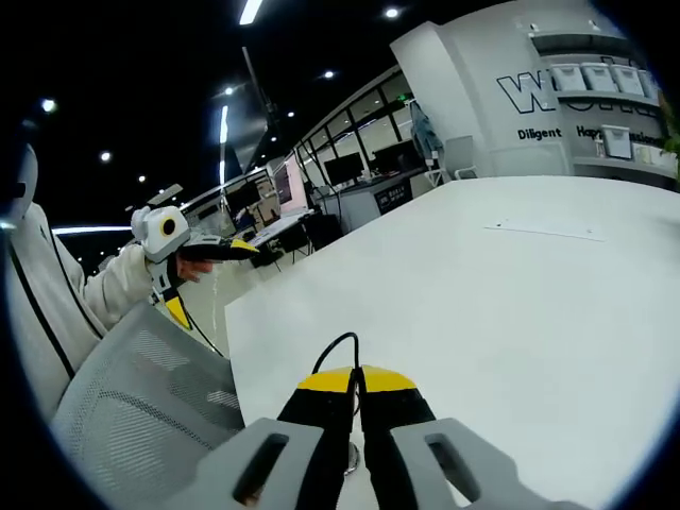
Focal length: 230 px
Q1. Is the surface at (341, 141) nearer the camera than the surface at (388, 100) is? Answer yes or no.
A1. no

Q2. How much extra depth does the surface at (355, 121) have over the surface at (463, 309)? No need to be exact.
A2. 3.6 metres

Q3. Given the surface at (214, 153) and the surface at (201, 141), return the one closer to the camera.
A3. the surface at (201, 141)

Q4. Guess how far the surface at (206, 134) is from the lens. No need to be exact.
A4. 2.8 metres

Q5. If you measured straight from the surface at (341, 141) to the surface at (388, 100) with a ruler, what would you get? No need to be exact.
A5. 1.6 metres

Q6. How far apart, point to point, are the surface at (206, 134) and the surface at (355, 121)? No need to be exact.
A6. 2.8 metres

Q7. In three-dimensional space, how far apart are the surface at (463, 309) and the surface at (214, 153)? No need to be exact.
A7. 4.8 metres

